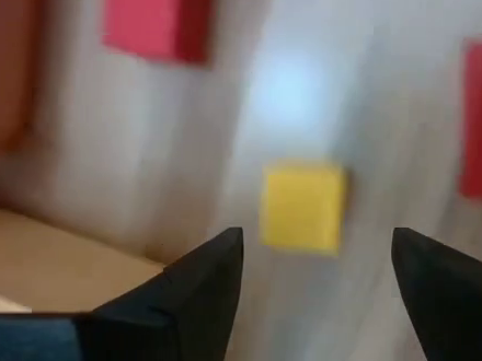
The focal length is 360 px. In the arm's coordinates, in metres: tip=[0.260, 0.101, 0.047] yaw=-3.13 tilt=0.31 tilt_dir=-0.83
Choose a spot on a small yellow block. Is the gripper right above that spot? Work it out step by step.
Small yellow block: pixel (303, 207)
Going straight down, the gripper lands at: (328, 229)
Gap right in the picture ≈ -0.009 m
Gap up in the picture ≈ 0.008 m
Picture right, in the arm's axes = (cos(yaw), sin(yaw)) = (cos(-3.13), sin(-3.13)) = (-1.000, -0.012)
Picture up, in the arm's axes = (-sin(yaw), cos(yaw)) = (0.012, -1.000)
Move = gap right · picture right + gap up · picture up = -0.009 · (-1.000, -0.012) + 0.008 · (0.012, -1.000) = (0.009, -0.008) m
Target = tip + move = (0.260, 0.101) + (0.009, -0.008) = (0.269, 0.093) m
Length of the move = √(0.009² + (-0.008)²) = 0.012 m
Lined up (within 0.02 m)? 0.012 < 0.02, so yes
